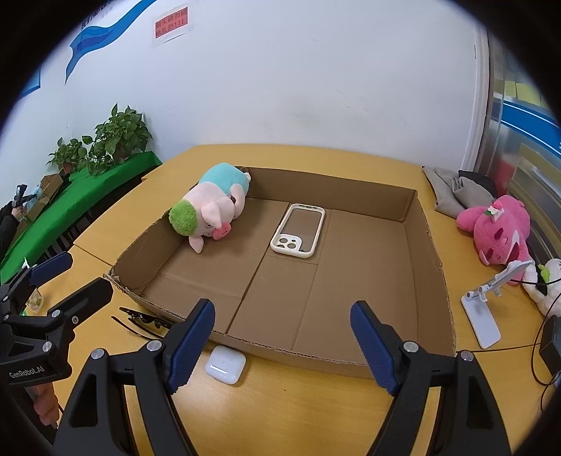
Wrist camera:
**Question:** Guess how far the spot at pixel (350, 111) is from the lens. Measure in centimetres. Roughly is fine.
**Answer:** 71 centimetres

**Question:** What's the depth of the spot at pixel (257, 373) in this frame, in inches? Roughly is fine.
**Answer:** 9 inches

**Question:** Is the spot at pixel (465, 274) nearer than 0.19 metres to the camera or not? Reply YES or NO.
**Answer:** NO

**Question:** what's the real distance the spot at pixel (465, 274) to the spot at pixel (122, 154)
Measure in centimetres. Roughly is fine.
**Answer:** 154 centimetres

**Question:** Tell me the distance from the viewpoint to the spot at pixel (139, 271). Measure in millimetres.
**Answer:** 294 millimetres

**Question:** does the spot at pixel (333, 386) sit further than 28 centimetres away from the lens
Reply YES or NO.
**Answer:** NO

